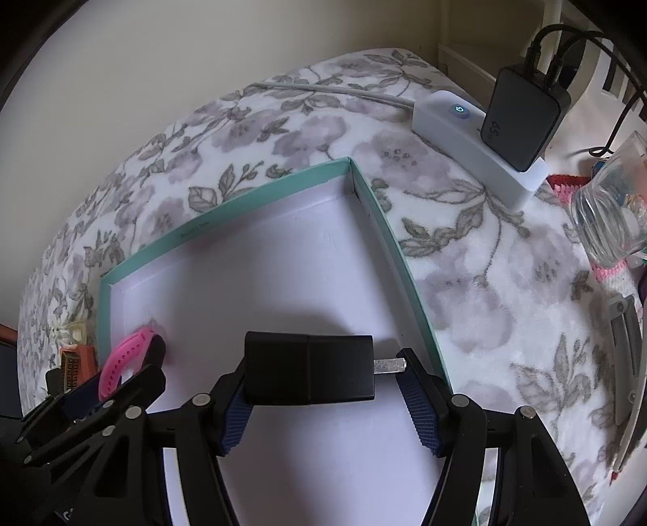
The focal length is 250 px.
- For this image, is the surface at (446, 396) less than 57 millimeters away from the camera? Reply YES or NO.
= NO
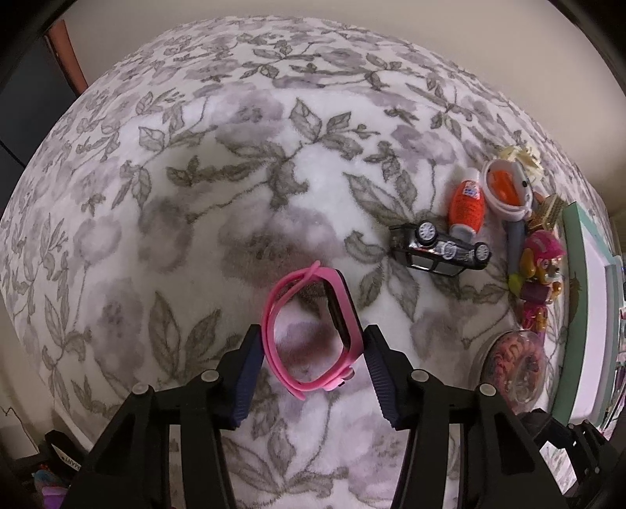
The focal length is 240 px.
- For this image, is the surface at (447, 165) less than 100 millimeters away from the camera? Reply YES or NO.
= NO
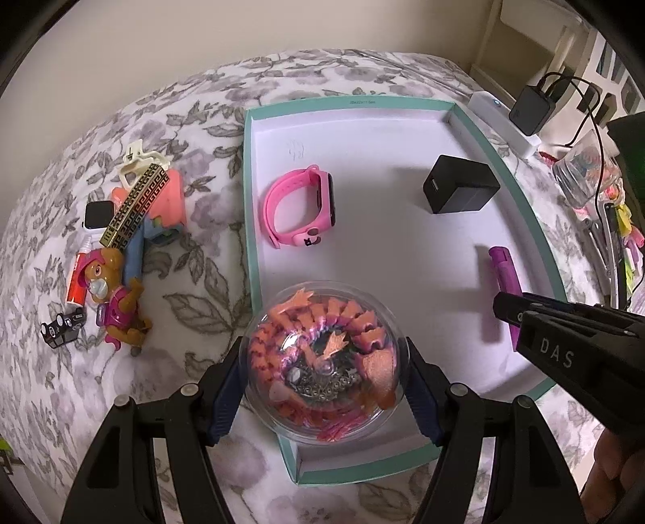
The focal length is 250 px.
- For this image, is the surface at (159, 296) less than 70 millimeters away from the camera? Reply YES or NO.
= NO
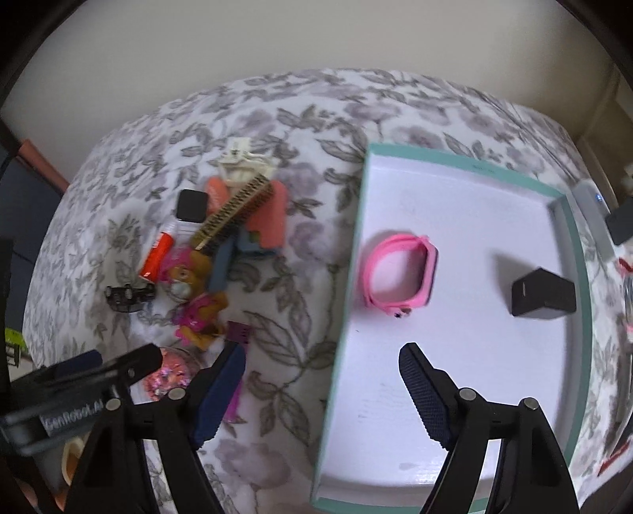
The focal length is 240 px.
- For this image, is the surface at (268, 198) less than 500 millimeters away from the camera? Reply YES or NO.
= YES
